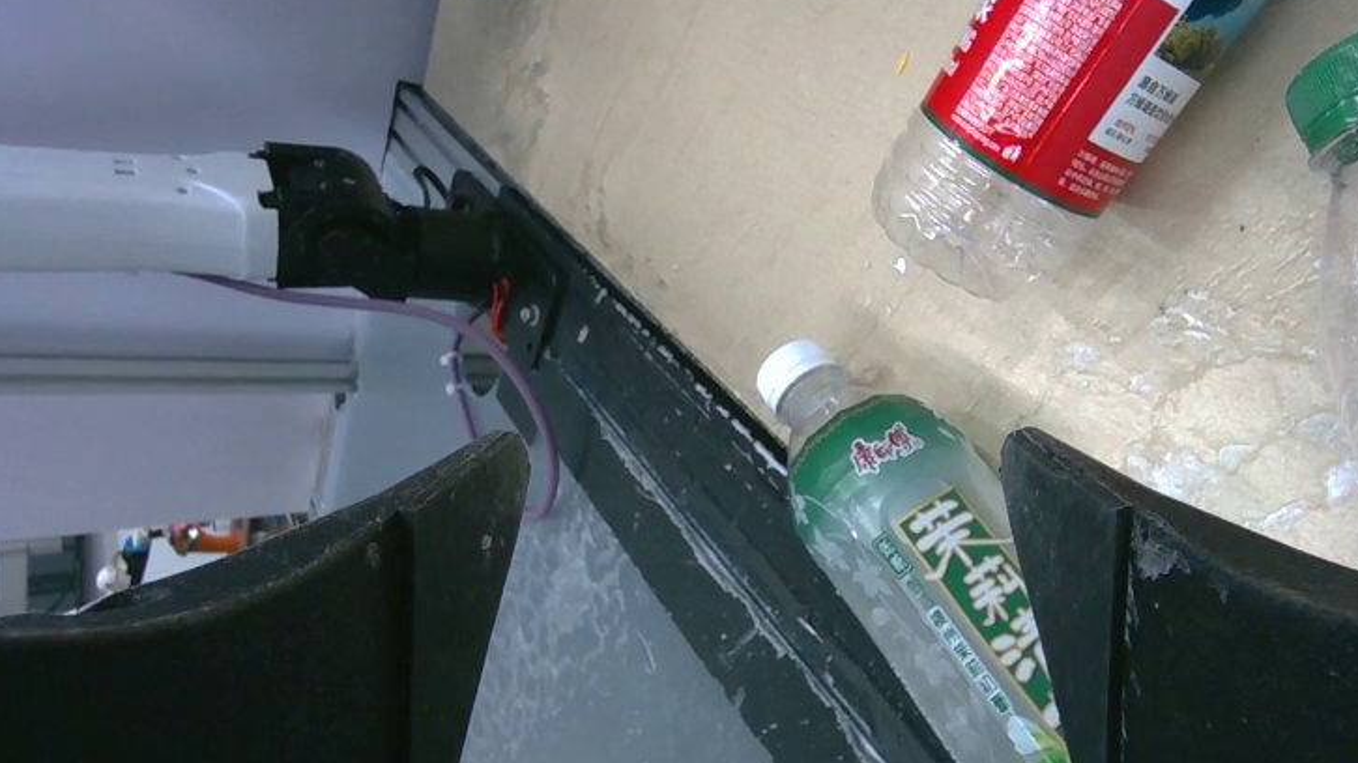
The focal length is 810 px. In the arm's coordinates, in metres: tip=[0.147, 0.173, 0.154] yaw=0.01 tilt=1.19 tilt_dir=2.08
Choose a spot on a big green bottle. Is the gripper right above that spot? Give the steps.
Big green bottle: pixel (896, 494)
Where the gripper would land: (1137, 423)
Offset right in the picture ≈ -0.045 m
Offset up in the picture ≈ -0.021 m
Picture right, in the arm's axes = (cos(yaw), sin(yaw)) = (cos(0.01), sin(0.01)) = (1.000, 0.010)
Picture up, in the arm's axes = (-sin(yaw), cos(yaw)) = (-0.010, 1.000)
Move = offset right × picture right + offset up × picture up = -0.045 × (1.000, 0.010) + (-0.021) × (-0.010, 1.000) = (-0.045, -0.021) m
Goal = tip + move = (0.147, 0.173) + (-0.045, -0.021) = (0.102, 0.152) m
Length of the move = √((-0.045)² + (-0.021)²) = 0.050 m
Lined up (within 0.02 m)? 0.050 ≥ 0.02, so no
